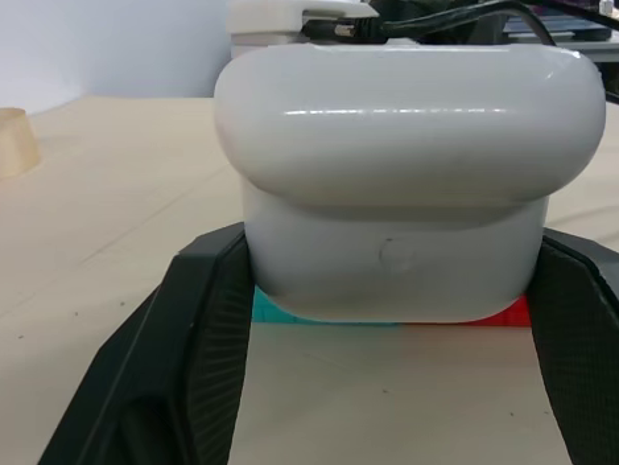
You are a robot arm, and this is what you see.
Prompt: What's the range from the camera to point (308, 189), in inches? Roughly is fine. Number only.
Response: 3

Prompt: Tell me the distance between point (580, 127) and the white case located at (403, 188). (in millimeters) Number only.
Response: 25

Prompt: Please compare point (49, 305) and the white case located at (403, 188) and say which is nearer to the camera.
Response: white case located at (403, 188)

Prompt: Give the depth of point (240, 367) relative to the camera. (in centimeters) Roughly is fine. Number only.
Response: 8

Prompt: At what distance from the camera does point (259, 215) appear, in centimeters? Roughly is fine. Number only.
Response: 8

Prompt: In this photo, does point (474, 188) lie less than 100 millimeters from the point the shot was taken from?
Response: Yes

